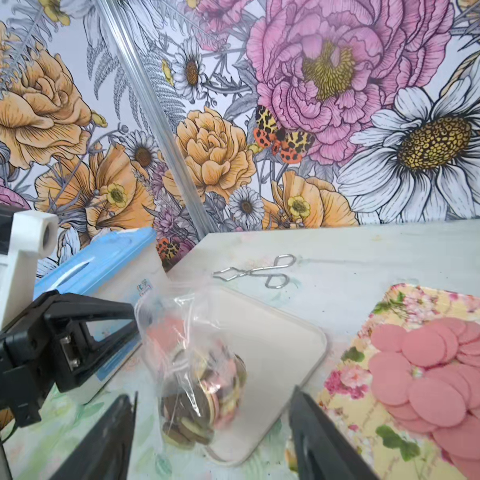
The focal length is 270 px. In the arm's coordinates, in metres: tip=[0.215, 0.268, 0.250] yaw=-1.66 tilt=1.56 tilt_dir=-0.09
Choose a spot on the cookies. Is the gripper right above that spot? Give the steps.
Cookies: at (205, 394)
Going straight down, the gripper lands: below the picture
Gap right in the picture ≈ -0.048 m
Gap up in the picture ≈ 0.079 m
Picture right, in the arm's axes = (cos(yaw), sin(yaw)) = (cos(-1.66), sin(-1.66)) = (-0.089, -0.996)
Picture up, in the arm's axes = (-sin(yaw), cos(yaw)) = (0.996, -0.089)
Move = gap right × picture right + gap up × picture up = -0.048 × (-0.089, -0.996) + 0.079 × (0.996, -0.089) = (0.083, 0.041) m
New position = tip + move = (0.215, 0.268) + (0.083, 0.041) = (0.298, 0.309) m
Length of the move = √(0.083² + 0.041²) = 0.093 m
Lined up (within 0.02 m)? 0.093 ≥ 0.02, so no
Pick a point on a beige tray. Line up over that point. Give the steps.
Beige tray: at (285, 344)
Going straight down, the gripper lands: below the picture
Gap right in the picture ≈ 0.014 m
Gap up in the picture ≈ 0.241 m
Picture right, in the arm's axes = (cos(yaw), sin(yaw)) = (cos(-1.66), sin(-1.66)) = (-0.089, -0.996)
Picture up, in the arm's axes = (-sin(yaw), cos(yaw)) = (0.996, -0.089)
Move = gap right × picture right + gap up × picture up = 0.014 × (-0.089, -0.996) + 0.241 × (0.996, -0.089) = (0.239, -0.035) m
New position = tip + move = (0.215, 0.268) + (0.239, -0.035) = (0.454, 0.233) m
Length of the move = √(0.239² + (-0.035)²) = 0.242 m
Lined up before the move (within 0.02 m)? 0.242 ≥ 0.02, so no
